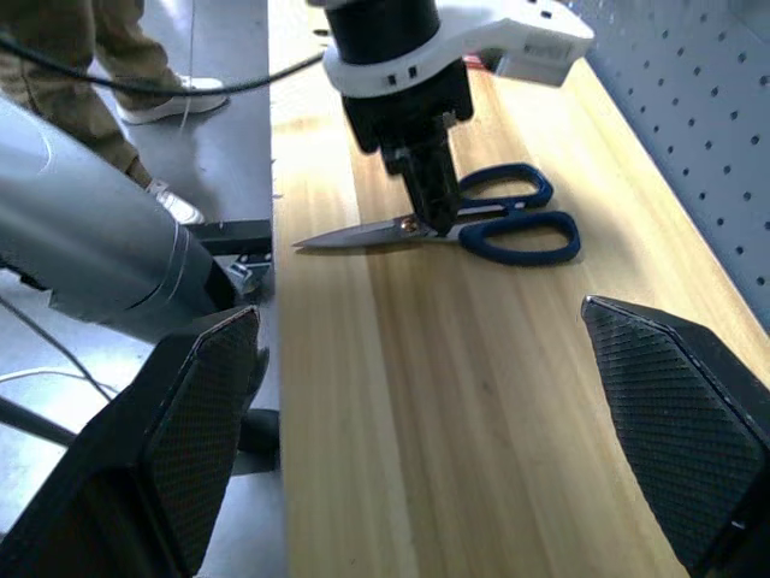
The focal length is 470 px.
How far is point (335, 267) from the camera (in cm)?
28.8
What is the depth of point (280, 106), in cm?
36.7
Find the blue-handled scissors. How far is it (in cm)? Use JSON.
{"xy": [402, 229], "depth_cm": 29.7}
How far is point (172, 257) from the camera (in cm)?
33.1
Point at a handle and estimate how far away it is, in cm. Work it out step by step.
Location: (474, 237)
Edges: (460, 242), (579, 237)
Size in the image = sqrt((579 - 460)^2 + (242 - 237)^2) = 119 px
True size: about 8.1 cm
Depth = focal length * true size / size in the image = 470 * 8.1 / 119 = 32.0 cm
